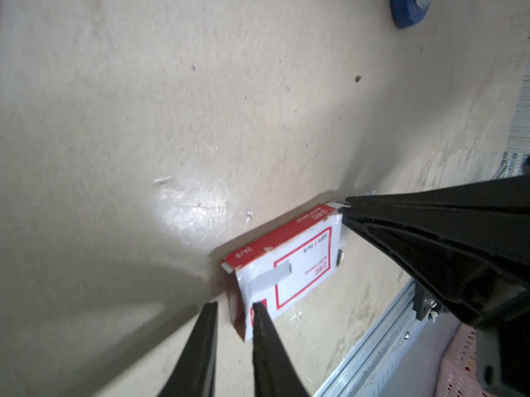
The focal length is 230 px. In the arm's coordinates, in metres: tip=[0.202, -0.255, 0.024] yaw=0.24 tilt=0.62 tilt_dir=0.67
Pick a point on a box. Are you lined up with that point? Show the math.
Box: pixel (275, 269)
Where the gripper would land if lowered vertically: (216, 298)
Error right in the image ≈ 0.025 m
Error up in the image ≈ 0.010 m
Image right, in the arm's axes = (cos(yaw), sin(yaw)) = (cos(0.24), sin(0.24)) = (0.971, 0.238)
Image up, in the arm's axes = (-sin(yaw), cos(yaw)) = (-0.238, 0.971)
Move = error right × image right + error up × image up = 0.025 × (0.971, 0.238) + 0.010 × (-0.238, 0.971) = (0.022, 0.016) m
Target = tip + move = (0.202, -0.255) + (0.022, 0.016) = (0.224, -0.239) m
Distance to move = √(0.022² + 0.016²) = 0.027 m
Lined up (within 0.02 m)? 0.027 ≥ 0.02, so no
